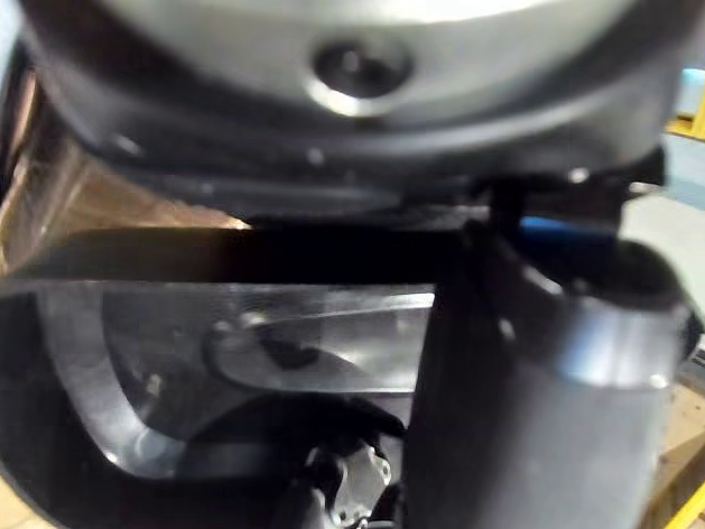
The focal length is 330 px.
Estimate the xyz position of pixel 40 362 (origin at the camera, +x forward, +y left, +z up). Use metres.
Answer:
(0.121, 0.110, -0.035)

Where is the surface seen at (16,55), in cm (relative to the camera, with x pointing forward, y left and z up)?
(16.9, 16.3, 10.1)

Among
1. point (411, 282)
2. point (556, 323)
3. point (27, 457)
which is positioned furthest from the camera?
point (27, 457)

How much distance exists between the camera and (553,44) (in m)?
0.049

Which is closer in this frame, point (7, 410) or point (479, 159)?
point (479, 159)

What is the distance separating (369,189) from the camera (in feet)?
0.203

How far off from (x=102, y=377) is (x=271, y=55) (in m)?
0.151

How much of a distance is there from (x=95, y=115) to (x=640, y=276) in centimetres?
8.6

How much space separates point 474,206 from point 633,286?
0.028 m

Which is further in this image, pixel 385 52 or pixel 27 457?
pixel 27 457

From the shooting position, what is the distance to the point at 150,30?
0.162ft

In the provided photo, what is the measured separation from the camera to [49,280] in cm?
8.6

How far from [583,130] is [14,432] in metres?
0.173

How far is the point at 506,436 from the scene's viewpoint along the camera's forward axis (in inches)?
1.82

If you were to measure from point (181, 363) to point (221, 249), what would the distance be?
7.5cm

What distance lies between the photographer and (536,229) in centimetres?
5.1

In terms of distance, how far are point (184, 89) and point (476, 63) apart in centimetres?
4.3

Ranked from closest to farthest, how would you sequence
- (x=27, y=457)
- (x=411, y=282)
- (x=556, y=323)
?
(x=556, y=323) < (x=411, y=282) < (x=27, y=457)

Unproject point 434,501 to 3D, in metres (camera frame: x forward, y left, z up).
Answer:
(0.059, -0.015, -0.044)

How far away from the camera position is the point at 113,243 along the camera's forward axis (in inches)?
3.87

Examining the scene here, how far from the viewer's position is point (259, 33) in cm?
4.9

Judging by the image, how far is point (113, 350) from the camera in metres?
0.138

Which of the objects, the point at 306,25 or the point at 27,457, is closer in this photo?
the point at 306,25
